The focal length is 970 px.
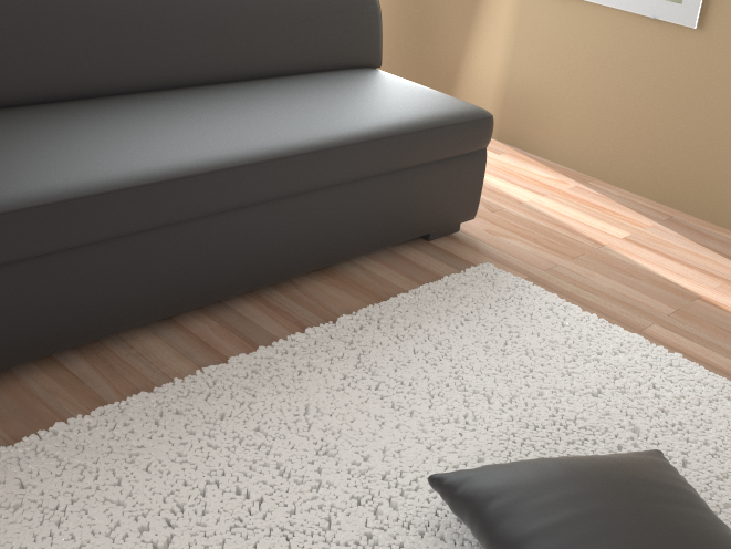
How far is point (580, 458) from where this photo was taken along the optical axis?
2.00 meters

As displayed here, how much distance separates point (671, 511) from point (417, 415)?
681 mm

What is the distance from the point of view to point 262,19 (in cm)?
319

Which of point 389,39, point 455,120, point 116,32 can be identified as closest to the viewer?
point 116,32

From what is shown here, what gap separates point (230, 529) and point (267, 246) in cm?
94

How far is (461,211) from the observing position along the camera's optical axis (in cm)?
337

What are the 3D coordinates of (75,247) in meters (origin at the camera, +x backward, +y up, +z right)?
(-2.29, 0.07, -0.67)

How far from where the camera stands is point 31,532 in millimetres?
1881

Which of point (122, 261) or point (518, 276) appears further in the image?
point (518, 276)

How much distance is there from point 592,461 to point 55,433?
112 cm

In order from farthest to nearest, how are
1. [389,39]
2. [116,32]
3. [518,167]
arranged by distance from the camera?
[389,39]
[518,167]
[116,32]

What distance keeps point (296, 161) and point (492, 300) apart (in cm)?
75

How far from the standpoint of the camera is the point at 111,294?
94.7 inches

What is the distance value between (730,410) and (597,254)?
100cm

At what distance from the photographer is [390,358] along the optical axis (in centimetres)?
258

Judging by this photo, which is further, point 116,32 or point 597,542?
point 116,32

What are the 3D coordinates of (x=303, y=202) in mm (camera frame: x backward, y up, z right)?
(-2770, 206, -175)

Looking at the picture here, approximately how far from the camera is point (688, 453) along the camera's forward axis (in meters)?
2.37

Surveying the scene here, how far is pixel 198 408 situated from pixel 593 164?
98.0 inches

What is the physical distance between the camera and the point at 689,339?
117 inches

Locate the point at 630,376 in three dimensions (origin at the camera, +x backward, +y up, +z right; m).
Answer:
(-2.65, -0.27, 0.71)

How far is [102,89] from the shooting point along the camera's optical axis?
2780mm

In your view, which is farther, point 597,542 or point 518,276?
point 518,276
